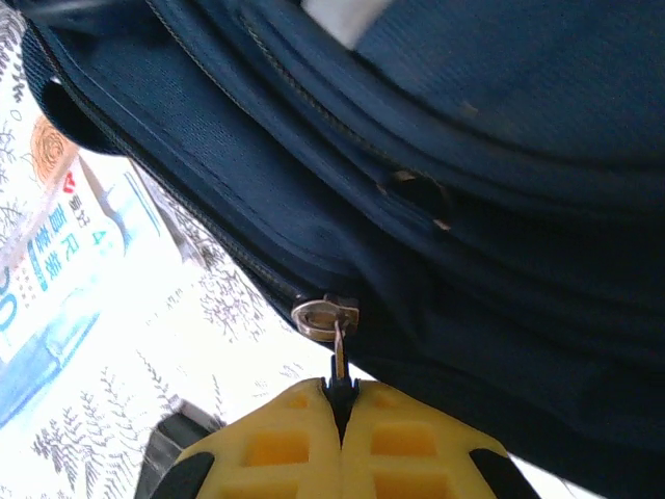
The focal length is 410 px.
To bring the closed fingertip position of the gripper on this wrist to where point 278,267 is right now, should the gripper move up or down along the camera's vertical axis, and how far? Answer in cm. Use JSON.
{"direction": "up", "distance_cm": 3.2}

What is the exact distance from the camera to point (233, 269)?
0.493 ft

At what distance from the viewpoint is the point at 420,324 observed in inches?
3.29

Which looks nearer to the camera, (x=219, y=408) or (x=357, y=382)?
(x=357, y=382)

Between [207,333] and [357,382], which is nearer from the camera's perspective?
[357,382]

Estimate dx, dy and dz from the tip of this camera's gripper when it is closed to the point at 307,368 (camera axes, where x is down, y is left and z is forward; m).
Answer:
(0.006, 0.011, 0.048)

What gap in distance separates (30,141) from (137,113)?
0.149m

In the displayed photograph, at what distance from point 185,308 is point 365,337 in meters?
0.097

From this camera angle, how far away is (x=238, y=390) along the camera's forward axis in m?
0.155

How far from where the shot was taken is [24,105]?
0.195 m

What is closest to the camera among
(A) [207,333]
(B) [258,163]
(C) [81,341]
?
(B) [258,163]

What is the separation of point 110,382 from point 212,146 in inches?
5.91

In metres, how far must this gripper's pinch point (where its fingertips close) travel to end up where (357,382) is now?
0.008

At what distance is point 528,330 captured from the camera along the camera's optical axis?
0.078 meters

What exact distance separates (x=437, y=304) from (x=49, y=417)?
0.226 meters

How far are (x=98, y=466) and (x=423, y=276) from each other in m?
0.202

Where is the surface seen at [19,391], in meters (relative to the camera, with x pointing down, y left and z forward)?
(0.077, 0.171, 0.217)

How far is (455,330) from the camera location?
0.082 m

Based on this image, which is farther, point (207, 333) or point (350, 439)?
point (207, 333)

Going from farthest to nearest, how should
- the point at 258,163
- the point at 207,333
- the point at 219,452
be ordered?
the point at 207,333 > the point at 258,163 > the point at 219,452

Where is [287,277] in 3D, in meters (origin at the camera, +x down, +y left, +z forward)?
(0.006, 0.010, 0.088)

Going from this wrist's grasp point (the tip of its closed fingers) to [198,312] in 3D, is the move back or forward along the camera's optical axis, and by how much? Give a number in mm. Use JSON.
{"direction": "forward", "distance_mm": 65}

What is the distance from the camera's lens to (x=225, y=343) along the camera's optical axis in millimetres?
155

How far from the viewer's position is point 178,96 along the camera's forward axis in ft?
0.285

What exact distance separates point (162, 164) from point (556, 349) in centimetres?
9.3

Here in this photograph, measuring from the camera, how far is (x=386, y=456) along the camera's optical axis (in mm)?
63

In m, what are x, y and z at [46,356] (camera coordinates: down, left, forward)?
(0.054, 0.146, 0.202)
